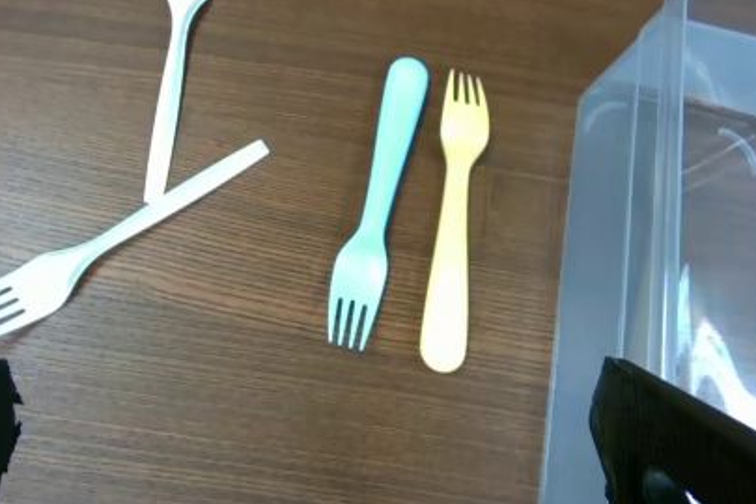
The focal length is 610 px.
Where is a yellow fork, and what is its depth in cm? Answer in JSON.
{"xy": [465, 107], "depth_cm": 32.0}
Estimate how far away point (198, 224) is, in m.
0.300
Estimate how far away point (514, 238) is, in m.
0.310
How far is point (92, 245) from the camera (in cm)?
28.8
